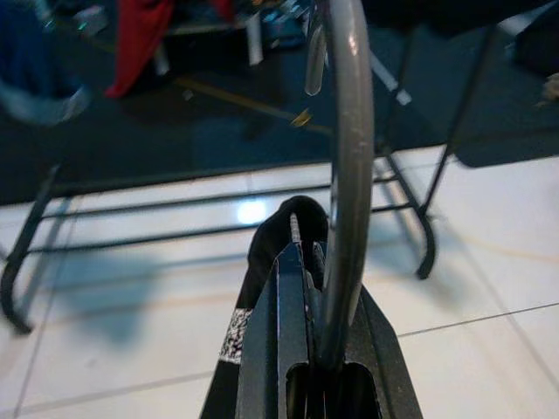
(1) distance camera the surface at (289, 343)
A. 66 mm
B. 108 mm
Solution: A
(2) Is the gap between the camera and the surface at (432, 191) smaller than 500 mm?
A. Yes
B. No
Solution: B
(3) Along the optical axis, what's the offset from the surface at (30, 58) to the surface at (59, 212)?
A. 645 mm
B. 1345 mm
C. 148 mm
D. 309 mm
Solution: A
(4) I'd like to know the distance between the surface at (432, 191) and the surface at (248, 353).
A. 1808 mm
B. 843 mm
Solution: B
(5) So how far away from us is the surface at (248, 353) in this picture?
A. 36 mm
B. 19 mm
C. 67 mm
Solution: C
